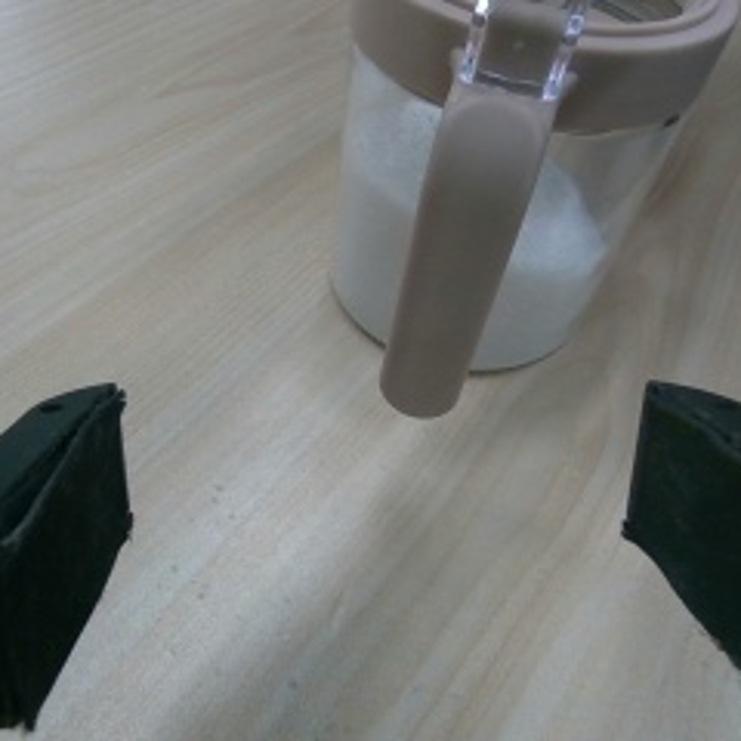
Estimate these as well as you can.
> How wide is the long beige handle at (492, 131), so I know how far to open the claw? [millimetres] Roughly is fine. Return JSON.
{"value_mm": 17}
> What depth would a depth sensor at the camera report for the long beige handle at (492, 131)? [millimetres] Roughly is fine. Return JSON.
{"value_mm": 108}
